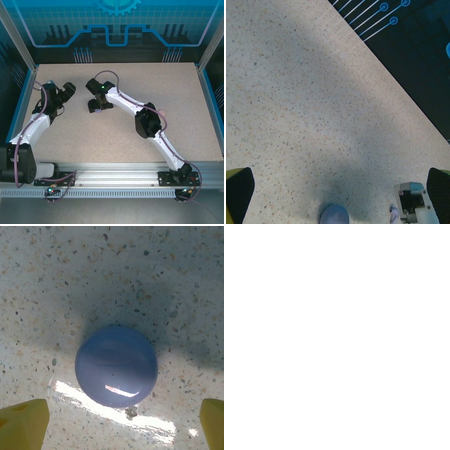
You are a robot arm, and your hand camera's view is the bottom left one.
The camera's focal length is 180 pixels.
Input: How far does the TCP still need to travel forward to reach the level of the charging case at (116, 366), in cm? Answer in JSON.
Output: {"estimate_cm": 1.5}
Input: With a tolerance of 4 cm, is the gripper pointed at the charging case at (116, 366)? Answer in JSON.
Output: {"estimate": true}
